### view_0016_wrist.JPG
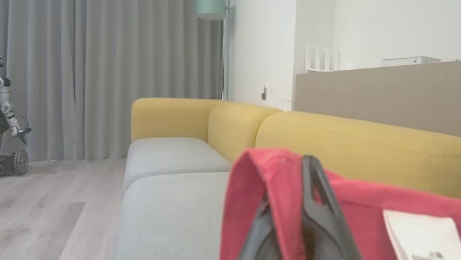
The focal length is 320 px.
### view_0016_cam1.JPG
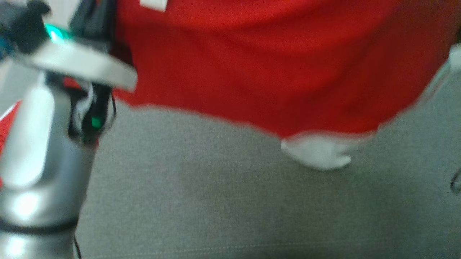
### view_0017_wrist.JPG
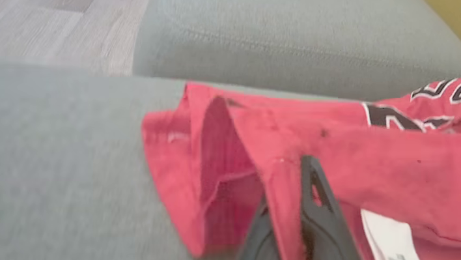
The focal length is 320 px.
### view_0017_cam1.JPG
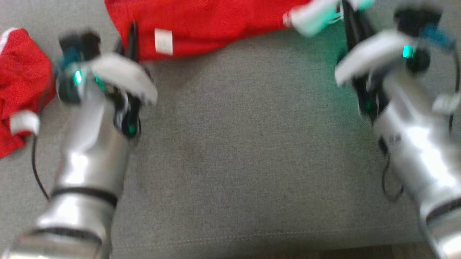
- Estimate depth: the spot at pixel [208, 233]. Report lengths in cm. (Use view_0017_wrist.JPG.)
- Approx. 16 centimetres.
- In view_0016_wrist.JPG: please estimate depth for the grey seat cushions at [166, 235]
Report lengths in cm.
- Approx. 91 centimetres.
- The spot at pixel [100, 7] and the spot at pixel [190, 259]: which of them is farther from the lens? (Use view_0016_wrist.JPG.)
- The spot at pixel [100, 7].
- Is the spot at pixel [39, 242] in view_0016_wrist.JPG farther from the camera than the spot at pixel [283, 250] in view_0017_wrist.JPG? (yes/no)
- Yes.
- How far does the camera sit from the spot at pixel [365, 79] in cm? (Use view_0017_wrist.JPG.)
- Approx. 44 centimetres.
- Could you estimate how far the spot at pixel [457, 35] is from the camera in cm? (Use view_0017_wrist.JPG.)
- Approx. 59 centimetres.
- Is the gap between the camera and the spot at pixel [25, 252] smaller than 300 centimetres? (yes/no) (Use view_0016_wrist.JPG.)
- Yes.
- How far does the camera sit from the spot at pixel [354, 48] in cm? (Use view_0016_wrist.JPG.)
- Approx. 177 centimetres.
